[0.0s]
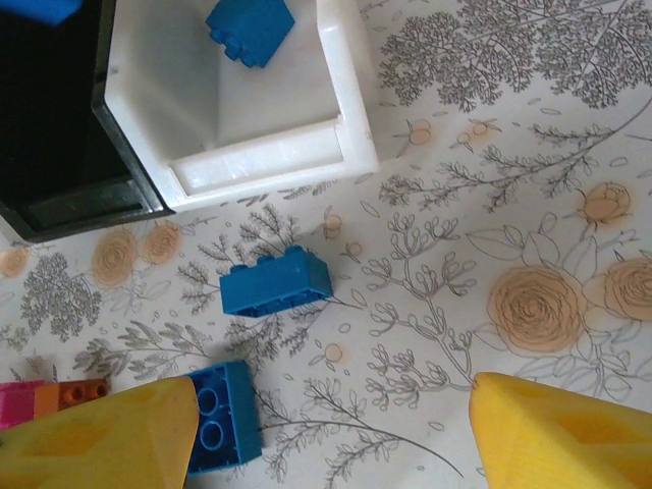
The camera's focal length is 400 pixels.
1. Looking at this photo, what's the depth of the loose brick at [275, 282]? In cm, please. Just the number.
18.9
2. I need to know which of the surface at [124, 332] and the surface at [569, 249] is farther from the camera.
surface at [124, 332]
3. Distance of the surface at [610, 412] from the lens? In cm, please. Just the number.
7.0
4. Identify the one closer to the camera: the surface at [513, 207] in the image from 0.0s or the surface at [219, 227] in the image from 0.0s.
surface at [513, 207] in the image from 0.0s
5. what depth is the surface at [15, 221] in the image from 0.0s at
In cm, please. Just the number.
25.2
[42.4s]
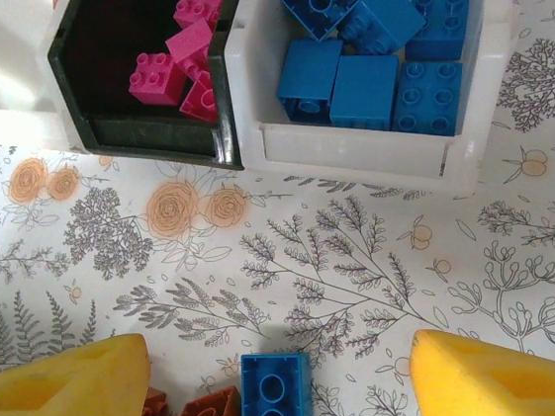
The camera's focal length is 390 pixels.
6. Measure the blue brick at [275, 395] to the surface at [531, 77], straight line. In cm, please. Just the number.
22.1
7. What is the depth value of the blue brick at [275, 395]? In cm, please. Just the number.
19.2
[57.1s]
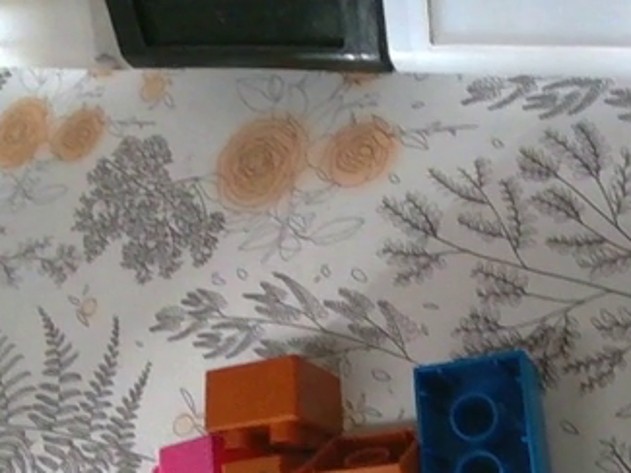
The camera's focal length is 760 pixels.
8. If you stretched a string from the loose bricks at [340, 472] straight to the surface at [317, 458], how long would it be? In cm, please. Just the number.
1.9
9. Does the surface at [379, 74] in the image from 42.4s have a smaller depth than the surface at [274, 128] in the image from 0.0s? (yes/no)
yes
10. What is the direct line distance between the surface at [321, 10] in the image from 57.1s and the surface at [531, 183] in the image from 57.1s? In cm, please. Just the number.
9.1
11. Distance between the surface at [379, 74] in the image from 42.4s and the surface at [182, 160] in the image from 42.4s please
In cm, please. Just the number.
12.5
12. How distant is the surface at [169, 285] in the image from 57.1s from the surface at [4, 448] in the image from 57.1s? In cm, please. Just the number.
9.3
